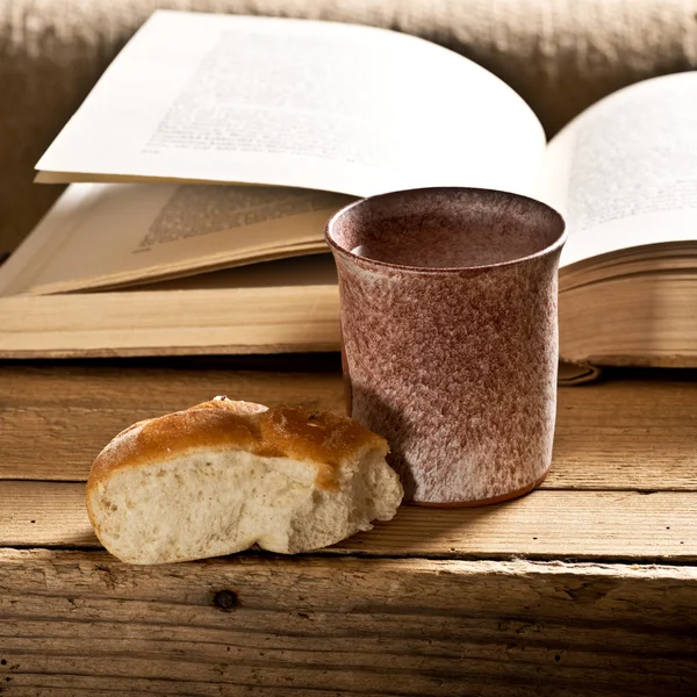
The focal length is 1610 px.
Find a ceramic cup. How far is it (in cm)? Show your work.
Pixel: (452, 337)
Endpoints: (431, 188), (478, 504)
Span in the image = sqrt((478 - 431)**2 + (504 - 188)**2) = 319 px
Physical span ~ 10.5 cm
Distance from the camera = focal length * physical span / span in the image = 1610 * 10.5 / 319 = 53.0 cm
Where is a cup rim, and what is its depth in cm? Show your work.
Pixel: (445, 270)
Endpoints: (324, 230), (566, 230)
Span in the image = 566 - 324 = 242 px
Physical span ~ 7.8 cm
Distance from the camera = focal length * physical span / span in the image = 1610 * 7.8 / 242 = 51.9 cm
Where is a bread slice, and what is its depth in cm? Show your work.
Pixel: (238, 483)
Endpoints: (87, 495), (394, 472)
Span in the image = sqrt((394 - 87)**2 + (495 - 472)**2) = 308 px
Physical span ~ 9.8 cm
Distance from the camera = focal length * physical span / span in the image = 1610 * 9.8 / 308 = 51.2 cm
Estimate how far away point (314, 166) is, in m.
0.66
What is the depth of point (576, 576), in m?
0.51
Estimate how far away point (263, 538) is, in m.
0.52
